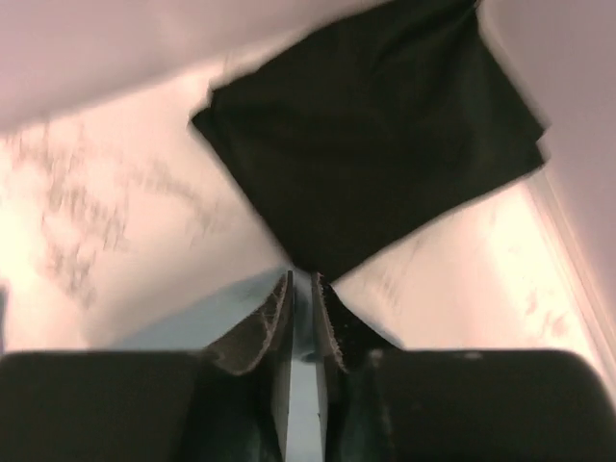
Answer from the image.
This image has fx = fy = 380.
Can you measure the spot at pixel (32, 37) to the spot at pixel (416, 118)? In the real scene, the spot at pixel (32, 37) and the spot at pixel (416, 118) are separated by 10.1 inches, point to point.
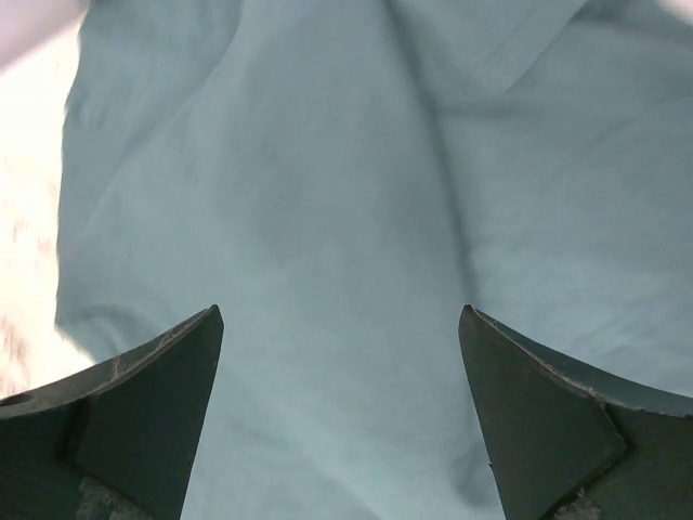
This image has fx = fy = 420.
Can you measure the spot at pixel (323, 198) to the spot at pixel (596, 463)? In the real scene, the spot at pixel (323, 198) and the spot at pixel (596, 463) are separated by 11.0 inches, point to point.
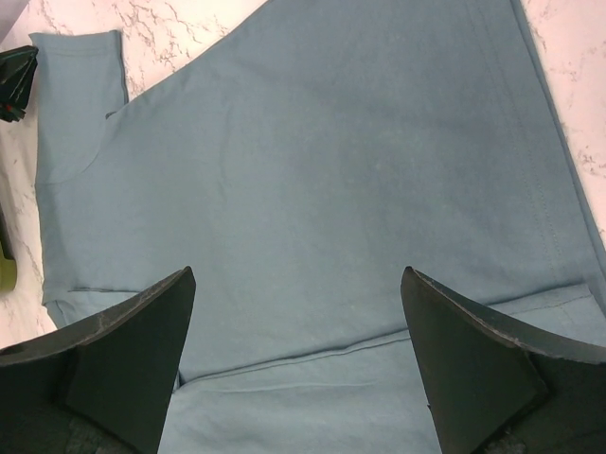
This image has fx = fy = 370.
Can you measure the spot at pixel (492, 126) to the spot at pixel (358, 390)? In the real scene, the spot at pixel (492, 126) and the spot at pixel (358, 390) are separated by 8.9 inches, point to point.
